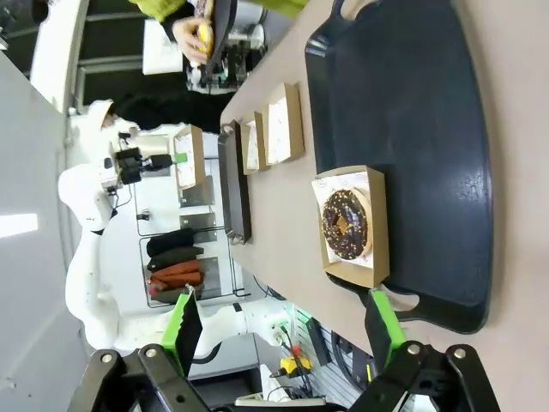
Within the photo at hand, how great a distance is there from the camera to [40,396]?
205.4 centimetres

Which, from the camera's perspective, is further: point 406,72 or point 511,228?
point 406,72

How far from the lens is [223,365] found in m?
4.414

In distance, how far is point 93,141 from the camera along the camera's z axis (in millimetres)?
3978

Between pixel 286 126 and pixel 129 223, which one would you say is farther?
pixel 129 223

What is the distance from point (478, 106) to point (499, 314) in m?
0.189

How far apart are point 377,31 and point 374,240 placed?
0.857 ft

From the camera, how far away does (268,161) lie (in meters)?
0.695

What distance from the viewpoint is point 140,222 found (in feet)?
13.568

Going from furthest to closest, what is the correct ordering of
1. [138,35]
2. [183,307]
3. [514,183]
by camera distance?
[138,35] → [514,183] → [183,307]

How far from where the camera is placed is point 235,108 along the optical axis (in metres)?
0.981

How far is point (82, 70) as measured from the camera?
12.912 feet

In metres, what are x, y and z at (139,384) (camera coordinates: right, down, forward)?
(-0.046, 0.058, 0.088)

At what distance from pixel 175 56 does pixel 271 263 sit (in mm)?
3240

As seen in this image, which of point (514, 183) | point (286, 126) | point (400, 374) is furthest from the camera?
point (286, 126)

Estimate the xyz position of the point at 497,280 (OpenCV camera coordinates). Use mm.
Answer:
(200, 61, 227)

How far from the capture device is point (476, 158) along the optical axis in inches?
9.32

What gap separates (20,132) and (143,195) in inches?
79.22

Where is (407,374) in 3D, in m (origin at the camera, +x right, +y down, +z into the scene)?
(0.040, 0.049, 0.080)

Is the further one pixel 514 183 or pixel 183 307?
pixel 514 183

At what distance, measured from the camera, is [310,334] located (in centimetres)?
92.7

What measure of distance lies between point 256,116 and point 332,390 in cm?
80.7

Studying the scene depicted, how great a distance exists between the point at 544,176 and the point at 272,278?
69.0 centimetres
